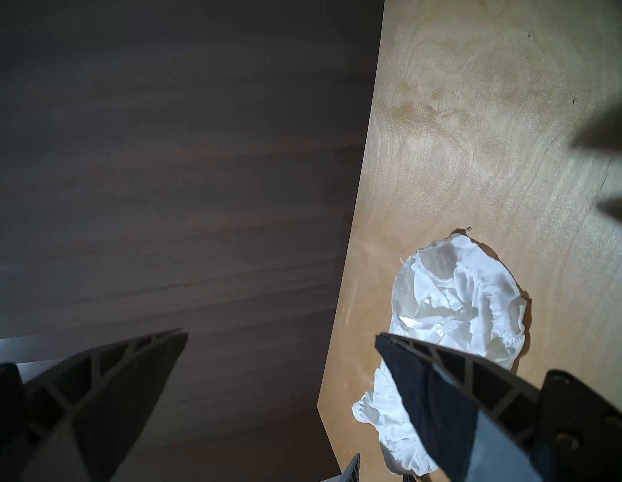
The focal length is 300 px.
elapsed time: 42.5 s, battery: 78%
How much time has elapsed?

42.5 s

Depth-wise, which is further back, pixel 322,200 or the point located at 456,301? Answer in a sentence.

Pixel 322,200 is the farther one.

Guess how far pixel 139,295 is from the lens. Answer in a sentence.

It's 101.7 centimeters away.

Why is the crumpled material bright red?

It isn't red; it's white.

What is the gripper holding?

It doesn't appear to be holding anything.

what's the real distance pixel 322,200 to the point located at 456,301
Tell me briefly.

Best guess: 81.2 centimeters.

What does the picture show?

A gripper's dark jaws are open above a light wooden surface with crumpled white material on it, beside a darker wood-like surface.

